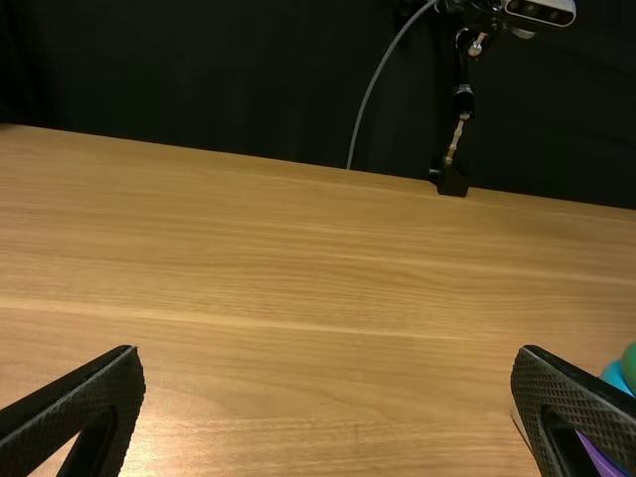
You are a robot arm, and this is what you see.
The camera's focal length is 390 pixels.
Based on this photo, what's the distance between point 521,56 and point 374,30?
[A] 55.0 centimeters [B] 25.7 centimeters [C] 117.7 centimeters
Answer: B
Distance between point 276,320 and point 238,163 please
[A] 17.8 centimeters [B] 32.0 centimeters
Answer: B
If you measured from the camera, would point 459,397 or point 521,56 be closer?
[A] point 521,56 [B] point 459,397
Answer: B
closer one? point 417,210 / point 397,60
[A] point 417,210 [B] point 397,60
Answer: A
Can you tell how far point 374,30 is from the camera?
[A] 28.1 centimeters [B] 265.1 centimeters [C] 125.5 centimeters [D] 59.4 centimeters
Answer: D
